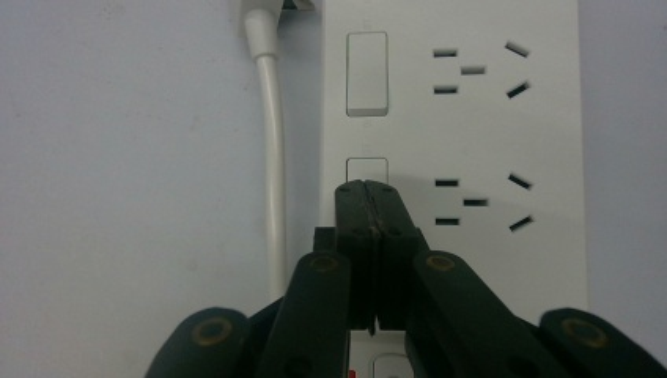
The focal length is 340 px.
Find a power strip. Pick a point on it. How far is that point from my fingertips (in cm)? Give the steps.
Where the fingertips would meet: pixel (359, 208), depth ≈ 11.2 cm
Power strip: pixel (452, 103), depth ≈ 11.4 cm
Ahead = object depth - fingertip depth = 11.4 - 11.2 = 0.2 cm
Right of the fingertips ≈ 3.1 cm
Down from the fingertips ≈ -3.5 cm
Distance = √(ahead² + right² + down²) = √(0.2² + 3.1² + (-3.5)²) = 4.7 cm
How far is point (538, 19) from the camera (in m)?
0.112
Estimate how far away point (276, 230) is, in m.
0.125
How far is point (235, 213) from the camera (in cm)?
14.6
